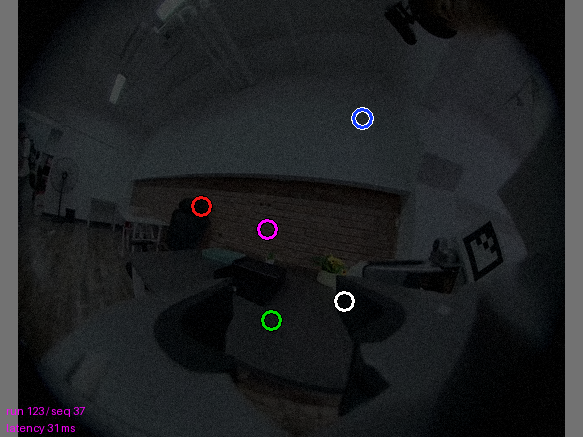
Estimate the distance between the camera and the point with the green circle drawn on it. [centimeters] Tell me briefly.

33.1 cm from the camera.

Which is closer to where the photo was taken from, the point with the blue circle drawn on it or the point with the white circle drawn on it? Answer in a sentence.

The point with the white circle drawn on it is in front.

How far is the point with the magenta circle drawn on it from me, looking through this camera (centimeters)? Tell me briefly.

Approximately 107.5 cm.

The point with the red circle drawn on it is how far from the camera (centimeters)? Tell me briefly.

About 116.2 cm from the camera.

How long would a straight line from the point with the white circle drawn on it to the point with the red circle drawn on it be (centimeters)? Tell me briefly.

Roughly 145.0 cm.

